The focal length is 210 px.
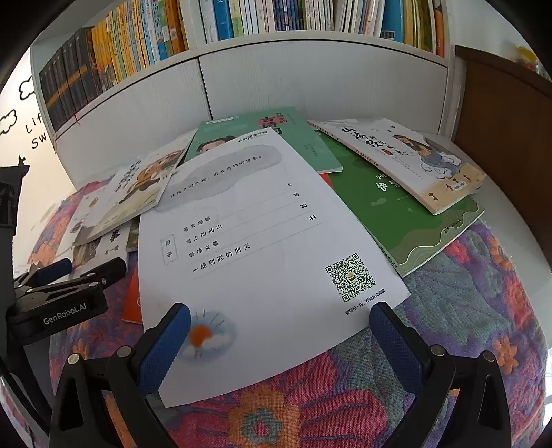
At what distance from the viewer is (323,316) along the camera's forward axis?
0.360 feet

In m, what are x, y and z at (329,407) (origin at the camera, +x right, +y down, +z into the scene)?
(0.026, 0.084, 0.083)

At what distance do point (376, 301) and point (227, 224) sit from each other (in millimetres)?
113

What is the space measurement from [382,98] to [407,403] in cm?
43.9

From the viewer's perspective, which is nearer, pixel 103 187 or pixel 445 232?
pixel 445 232

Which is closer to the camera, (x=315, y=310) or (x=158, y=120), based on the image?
(x=315, y=310)

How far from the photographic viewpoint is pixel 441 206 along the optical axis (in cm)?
15.2

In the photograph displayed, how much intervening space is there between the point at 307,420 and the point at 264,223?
126 mm

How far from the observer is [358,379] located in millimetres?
90

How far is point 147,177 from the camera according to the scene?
22.5cm

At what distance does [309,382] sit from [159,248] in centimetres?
14.0

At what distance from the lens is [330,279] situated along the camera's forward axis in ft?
0.40

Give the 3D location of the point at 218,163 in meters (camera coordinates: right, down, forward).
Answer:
(-0.060, -0.081, 0.196)

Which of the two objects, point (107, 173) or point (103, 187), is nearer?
point (103, 187)

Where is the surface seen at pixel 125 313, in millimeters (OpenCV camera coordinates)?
(-115, 52, 123)

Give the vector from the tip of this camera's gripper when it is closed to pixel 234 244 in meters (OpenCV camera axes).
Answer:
(-0.030, -0.037, 0.011)

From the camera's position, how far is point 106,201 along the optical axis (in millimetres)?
231

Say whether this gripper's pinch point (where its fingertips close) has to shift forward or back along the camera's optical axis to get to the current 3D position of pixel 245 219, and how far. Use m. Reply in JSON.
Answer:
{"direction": "forward", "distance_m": 0.021}

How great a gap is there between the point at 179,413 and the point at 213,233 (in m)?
0.12

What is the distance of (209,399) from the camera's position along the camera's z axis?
0.09 metres

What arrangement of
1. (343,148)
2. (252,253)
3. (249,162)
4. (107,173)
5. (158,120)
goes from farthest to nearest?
1. (107,173)
2. (158,120)
3. (343,148)
4. (249,162)
5. (252,253)

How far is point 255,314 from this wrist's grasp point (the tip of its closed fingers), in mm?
22

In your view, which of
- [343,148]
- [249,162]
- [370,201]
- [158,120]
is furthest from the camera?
[158,120]

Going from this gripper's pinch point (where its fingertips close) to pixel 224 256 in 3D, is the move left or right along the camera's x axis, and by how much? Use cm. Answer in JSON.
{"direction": "left", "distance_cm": 3.7}

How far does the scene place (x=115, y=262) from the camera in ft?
0.47

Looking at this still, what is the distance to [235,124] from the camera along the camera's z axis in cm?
29.0

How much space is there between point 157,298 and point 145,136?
39.6 centimetres
